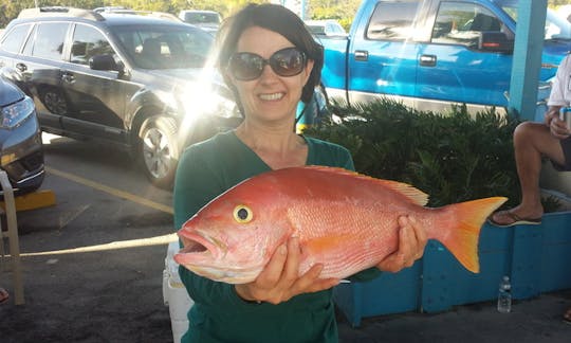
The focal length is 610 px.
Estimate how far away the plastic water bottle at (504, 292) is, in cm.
416.0
